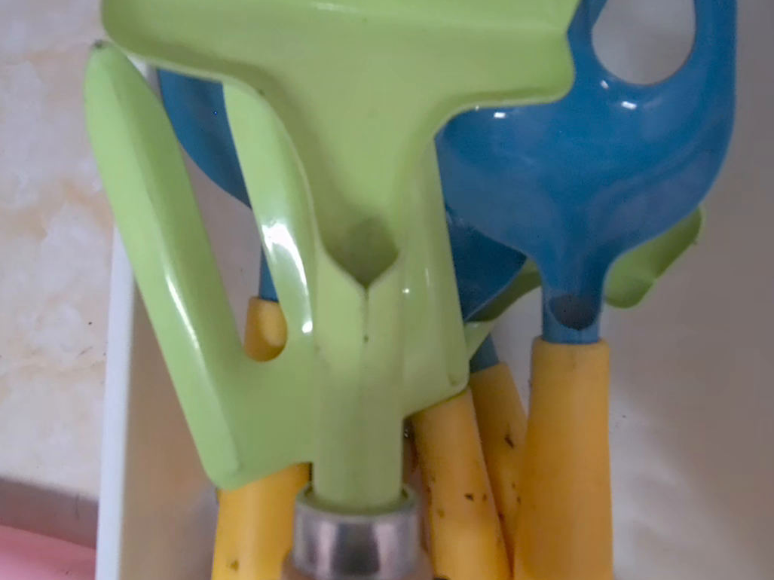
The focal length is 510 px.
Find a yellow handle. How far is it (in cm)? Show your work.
Position in the image: (562, 525)
Opposite edges: (516, 546), (611, 551)
Size in pixels = sqrt((611 - 516)**2 + (551 - 546)**2) = 95 px
Real size ~ 2.2 cm
Depth = focal length * real size / size in pixels = 510 * 2.2 / 95 = 11.8 cm
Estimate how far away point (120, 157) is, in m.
0.102
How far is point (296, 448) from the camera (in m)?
0.122
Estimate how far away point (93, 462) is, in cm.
18.4
